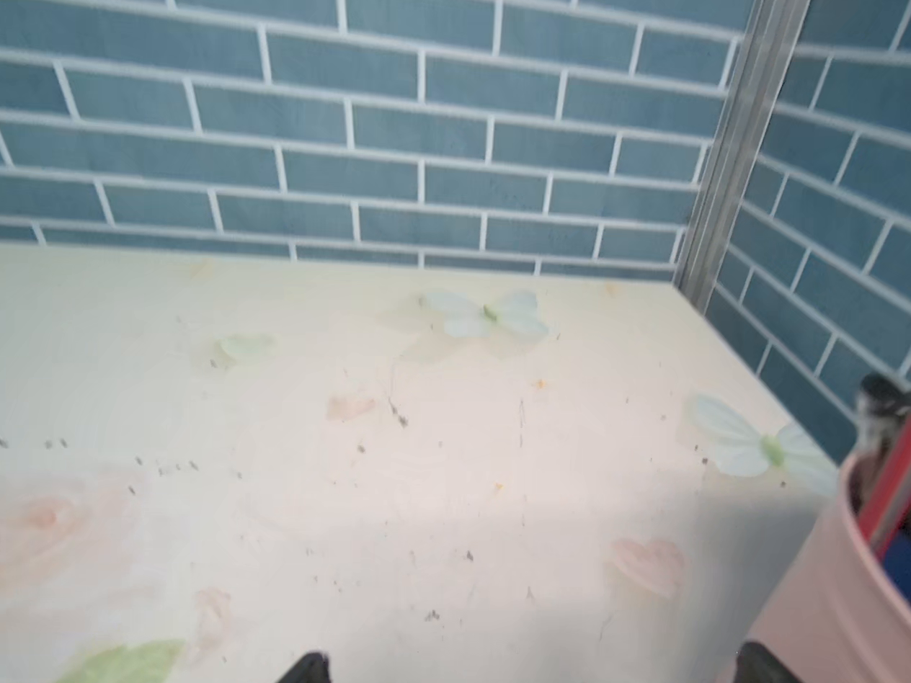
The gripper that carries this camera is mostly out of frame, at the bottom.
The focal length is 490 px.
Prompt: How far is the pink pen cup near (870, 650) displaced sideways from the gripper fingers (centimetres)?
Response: 7.5 cm right.

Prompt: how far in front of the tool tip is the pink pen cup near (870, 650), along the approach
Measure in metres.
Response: About 0.008 m.

